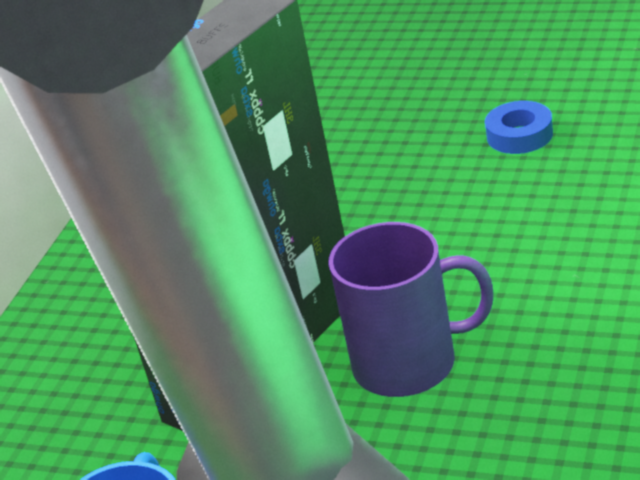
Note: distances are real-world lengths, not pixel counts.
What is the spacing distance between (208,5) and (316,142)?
112.3 cm

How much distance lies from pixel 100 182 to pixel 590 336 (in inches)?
23.57

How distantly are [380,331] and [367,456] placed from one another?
0.29 m

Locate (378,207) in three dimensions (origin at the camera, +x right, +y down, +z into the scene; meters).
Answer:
(0.053, -0.030, 1.295)

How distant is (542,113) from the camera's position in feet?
4.39

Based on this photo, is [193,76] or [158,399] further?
[158,399]

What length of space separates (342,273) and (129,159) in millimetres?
510

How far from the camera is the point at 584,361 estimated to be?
108.5cm

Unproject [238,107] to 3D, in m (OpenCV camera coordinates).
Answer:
(-0.058, -0.094, 1.007)

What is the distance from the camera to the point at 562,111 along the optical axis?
137.1 centimetres

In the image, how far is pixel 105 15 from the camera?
53.5 cm

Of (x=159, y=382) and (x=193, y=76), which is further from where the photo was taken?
(x=159, y=382)

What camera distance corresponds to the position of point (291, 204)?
3.562 feet

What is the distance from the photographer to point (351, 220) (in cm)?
128.6

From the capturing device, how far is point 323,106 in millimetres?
1456

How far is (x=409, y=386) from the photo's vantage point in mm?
1082

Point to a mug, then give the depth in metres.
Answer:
[403,314], 1.041 metres

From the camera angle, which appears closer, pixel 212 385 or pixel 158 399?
pixel 212 385
